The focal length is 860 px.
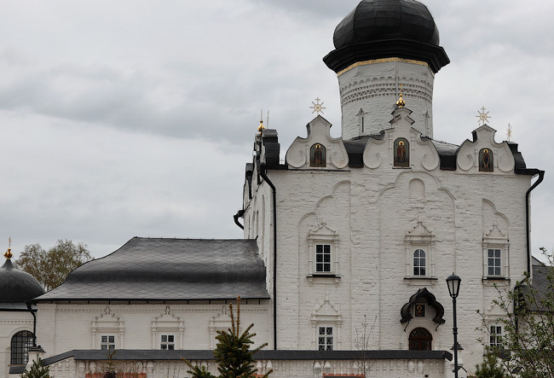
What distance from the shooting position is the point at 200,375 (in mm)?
9652

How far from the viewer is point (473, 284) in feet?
111

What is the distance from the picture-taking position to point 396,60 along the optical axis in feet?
127

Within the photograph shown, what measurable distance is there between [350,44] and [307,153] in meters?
7.39

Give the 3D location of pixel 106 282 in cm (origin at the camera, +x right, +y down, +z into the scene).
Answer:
(-666, 367, 3400)

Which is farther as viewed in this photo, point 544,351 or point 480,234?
point 480,234

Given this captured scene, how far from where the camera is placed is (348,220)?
33679 millimetres

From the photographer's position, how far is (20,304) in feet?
127

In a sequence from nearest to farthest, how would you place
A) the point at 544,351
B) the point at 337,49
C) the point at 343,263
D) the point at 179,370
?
1. the point at 544,351
2. the point at 179,370
3. the point at 343,263
4. the point at 337,49

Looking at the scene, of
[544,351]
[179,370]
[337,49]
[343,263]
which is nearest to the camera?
[544,351]

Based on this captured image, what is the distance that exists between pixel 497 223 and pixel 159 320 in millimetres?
13935

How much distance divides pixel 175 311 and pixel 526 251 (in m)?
14.3

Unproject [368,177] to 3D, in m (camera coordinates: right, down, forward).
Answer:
(3.66, -0.48, 34.13)

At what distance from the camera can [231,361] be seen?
376 inches

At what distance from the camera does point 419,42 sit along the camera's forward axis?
126ft

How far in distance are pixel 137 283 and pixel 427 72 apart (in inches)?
638

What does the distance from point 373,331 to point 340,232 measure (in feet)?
13.2

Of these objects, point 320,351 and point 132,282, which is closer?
point 320,351

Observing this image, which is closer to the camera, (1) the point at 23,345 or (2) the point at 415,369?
(2) the point at 415,369

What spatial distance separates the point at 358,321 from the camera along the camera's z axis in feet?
108

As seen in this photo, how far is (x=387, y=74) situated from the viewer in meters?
38.7

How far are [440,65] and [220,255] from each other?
44.9ft

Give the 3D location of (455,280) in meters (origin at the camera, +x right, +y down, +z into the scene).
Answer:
(4.26, 2.17, 20.32)
